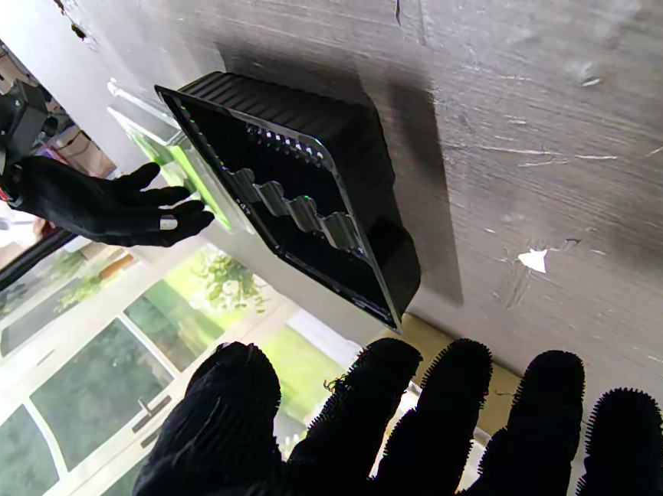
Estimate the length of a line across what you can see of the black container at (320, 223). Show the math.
Real size ≈ 15.5 cm
Edge pixels: (245, 77), (411, 298)
Apparent size = √((411 − 245)² + (298 − 77)²) = 276 px
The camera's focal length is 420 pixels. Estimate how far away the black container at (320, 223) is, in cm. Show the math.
Depth = focal length × real size ÷ apparent size = 420 × 15.5 ÷ 276 = 23.6 cm
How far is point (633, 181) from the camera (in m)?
0.125
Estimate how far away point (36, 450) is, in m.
0.657
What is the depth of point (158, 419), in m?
0.634
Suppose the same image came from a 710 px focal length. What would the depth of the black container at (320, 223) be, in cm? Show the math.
Depth = focal length × real size ÷ apparent size = 710 × 15.5 ÷ 276 = 39.9 cm
